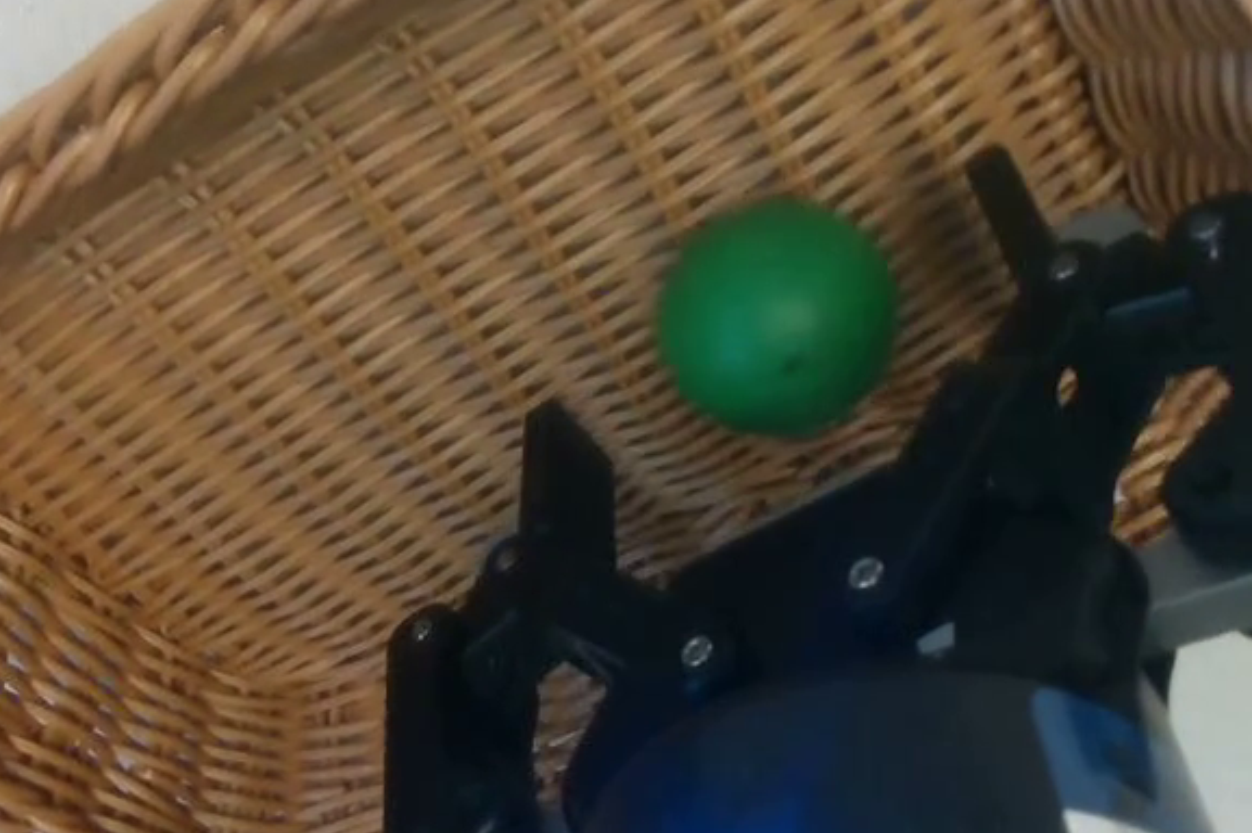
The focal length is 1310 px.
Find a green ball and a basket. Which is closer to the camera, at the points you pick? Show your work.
Green ball: pixel (777, 313), depth ≈ 23.5 cm
Basket: pixel (241, 361), depth ≈ 27.3 cm
Compare the depths: 23.5 < 27.3
Closer to the camera: green ball
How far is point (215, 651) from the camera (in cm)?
32.6
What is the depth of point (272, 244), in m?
0.26
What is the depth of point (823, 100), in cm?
24.6
